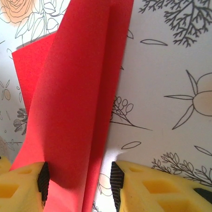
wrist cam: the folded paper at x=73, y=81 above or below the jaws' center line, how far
Jog 0.048 m up.
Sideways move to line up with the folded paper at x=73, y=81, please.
Maybe 0.003 m left.
